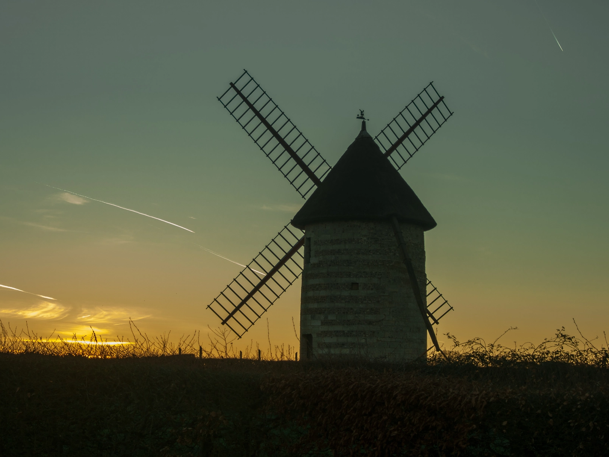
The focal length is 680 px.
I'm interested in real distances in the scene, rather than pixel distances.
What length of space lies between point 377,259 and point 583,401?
9.14 meters

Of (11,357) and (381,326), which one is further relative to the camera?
(381,326)

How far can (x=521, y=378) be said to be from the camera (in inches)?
528

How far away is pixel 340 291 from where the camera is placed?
17550mm

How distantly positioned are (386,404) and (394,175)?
415 inches

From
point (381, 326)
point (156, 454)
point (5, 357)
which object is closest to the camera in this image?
point (156, 454)

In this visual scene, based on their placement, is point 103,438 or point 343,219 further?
point 343,219

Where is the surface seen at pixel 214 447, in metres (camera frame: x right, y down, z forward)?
(-1.37, 3.33, 10.38)

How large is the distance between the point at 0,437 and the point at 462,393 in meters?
7.05

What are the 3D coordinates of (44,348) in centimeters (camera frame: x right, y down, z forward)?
(-540, 250, 1422)

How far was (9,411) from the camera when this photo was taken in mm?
10988

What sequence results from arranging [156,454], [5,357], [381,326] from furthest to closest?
[381,326]
[5,357]
[156,454]

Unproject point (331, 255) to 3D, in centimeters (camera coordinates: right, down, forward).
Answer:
(72, 71, 1787)

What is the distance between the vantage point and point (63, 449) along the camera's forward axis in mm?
10425

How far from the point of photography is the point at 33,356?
13.1 m

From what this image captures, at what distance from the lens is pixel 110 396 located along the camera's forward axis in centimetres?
1131

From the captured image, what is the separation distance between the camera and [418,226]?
61.2 ft

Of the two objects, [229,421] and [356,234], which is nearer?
[229,421]

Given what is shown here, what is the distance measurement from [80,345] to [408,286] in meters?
8.21

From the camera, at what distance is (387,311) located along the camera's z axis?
1736 centimetres

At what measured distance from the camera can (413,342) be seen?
17614 mm

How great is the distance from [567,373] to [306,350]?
775 cm

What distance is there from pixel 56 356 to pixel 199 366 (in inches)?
112
